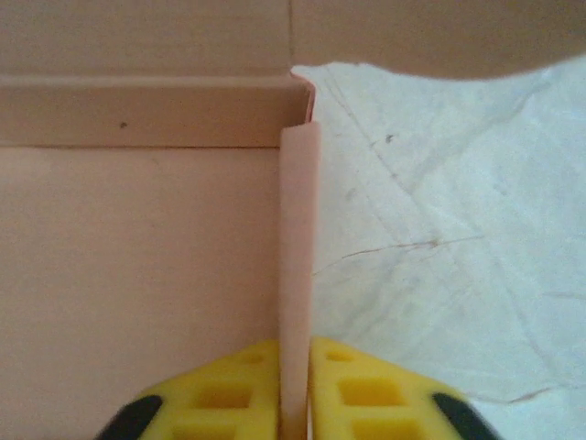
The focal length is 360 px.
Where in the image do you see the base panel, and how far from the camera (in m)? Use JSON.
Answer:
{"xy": [138, 266], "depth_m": 0.101}

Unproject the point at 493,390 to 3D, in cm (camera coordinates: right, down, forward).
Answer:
(6.0, 5.0, 10.4)

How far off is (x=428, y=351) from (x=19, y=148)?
0.13 metres

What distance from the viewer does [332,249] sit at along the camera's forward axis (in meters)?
0.10

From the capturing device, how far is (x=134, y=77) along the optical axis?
0.311 feet

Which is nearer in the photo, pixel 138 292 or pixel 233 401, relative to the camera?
pixel 233 401

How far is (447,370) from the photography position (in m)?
0.10

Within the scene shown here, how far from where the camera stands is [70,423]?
104mm

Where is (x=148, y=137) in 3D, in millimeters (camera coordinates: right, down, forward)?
(-38, -23, 97)

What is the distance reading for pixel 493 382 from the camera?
0.342 feet

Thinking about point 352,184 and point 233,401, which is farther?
point 352,184

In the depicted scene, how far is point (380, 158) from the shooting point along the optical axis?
99 millimetres

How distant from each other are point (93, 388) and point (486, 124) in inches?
5.27

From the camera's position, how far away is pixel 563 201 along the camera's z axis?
0.10 meters

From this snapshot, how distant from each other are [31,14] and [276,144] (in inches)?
2.92

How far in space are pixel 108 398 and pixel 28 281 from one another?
40mm

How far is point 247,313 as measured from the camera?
10.1 centimetres
